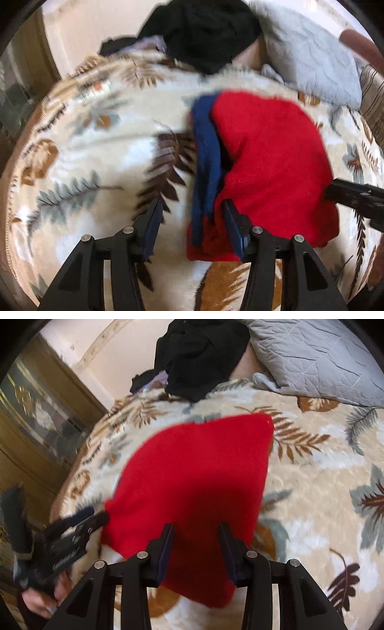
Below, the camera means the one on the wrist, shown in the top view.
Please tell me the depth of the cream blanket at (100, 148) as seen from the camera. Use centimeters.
19.9 centimeters.
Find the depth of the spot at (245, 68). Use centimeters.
37.4 centimeters.
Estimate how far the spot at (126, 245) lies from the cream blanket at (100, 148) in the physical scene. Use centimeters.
18.7 centimeters.
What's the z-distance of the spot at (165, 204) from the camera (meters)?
0.159 meters.
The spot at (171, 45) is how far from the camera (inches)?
13.6 inches.
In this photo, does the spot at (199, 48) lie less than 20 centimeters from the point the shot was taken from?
No.
